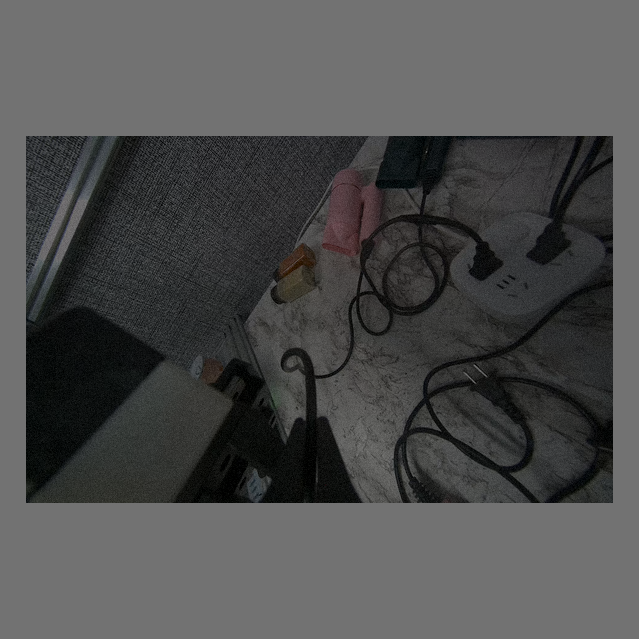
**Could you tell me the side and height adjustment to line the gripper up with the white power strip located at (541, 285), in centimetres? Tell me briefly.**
22.8 centimeters right and 2.0 centimeters up, roughly.

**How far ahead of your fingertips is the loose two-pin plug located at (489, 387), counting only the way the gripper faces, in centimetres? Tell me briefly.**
9.6 centimeters along the approach axis.

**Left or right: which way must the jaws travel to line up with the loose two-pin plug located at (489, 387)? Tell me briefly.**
Hmm, right.

